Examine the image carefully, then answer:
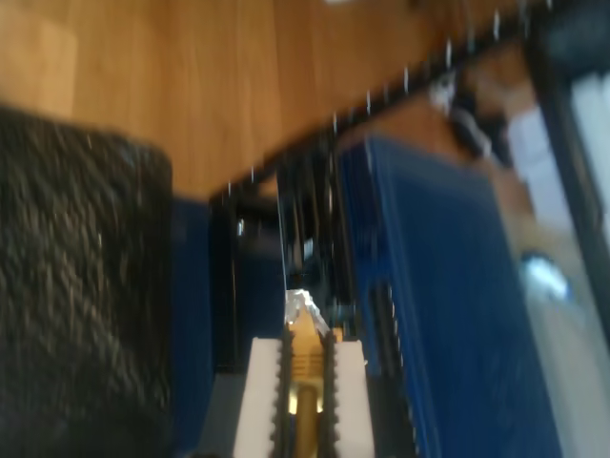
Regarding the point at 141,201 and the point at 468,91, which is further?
the point at 468,91

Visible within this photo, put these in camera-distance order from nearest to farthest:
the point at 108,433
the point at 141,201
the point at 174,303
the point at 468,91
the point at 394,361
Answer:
the point at 394,361, the point at 108,433, the point at 141,201, the point at 174,303, the point at 468,91

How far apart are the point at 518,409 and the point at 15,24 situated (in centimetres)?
68.1

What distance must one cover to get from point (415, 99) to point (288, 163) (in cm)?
15.0

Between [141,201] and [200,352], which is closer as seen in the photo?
[141,201]

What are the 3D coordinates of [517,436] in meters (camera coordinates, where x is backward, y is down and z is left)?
(-0.534, 0.191, -0.187)

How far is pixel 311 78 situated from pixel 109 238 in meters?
2.148

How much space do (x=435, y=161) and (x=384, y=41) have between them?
8.930ft

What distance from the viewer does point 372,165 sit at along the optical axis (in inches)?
20.66

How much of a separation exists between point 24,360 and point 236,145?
1709mm

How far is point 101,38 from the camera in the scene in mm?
1861

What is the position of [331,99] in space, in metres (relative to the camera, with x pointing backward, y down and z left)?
(-2.633, -0.575, -0.087)

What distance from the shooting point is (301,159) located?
593 millimetres

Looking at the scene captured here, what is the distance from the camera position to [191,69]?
6.890 ft

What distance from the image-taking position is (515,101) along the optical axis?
3.318 m

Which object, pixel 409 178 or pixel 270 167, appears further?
pixel 270 167

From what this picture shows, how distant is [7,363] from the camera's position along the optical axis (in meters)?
0.465

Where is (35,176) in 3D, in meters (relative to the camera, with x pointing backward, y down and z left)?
(-0.519, -0.044, 0.245)

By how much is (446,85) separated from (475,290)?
19.8cm

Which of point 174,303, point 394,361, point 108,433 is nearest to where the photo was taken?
point 394,361

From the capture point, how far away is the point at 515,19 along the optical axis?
17.65 inches

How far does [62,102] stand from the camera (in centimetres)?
68.3

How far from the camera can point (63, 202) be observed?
53.1 centimetres
